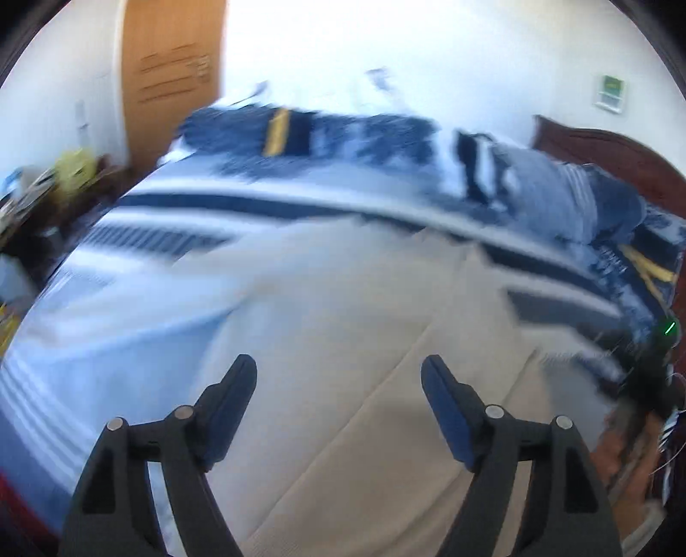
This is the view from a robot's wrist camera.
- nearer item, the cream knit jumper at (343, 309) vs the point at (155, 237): cream knit jumper at (343, 309)
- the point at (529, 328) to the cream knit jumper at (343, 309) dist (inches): 13.2
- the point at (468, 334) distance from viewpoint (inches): 13.7
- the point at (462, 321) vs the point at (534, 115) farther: point at (534, 115)
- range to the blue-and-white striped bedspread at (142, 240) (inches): 16.3
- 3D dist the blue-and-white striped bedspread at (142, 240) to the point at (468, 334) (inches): 24.0
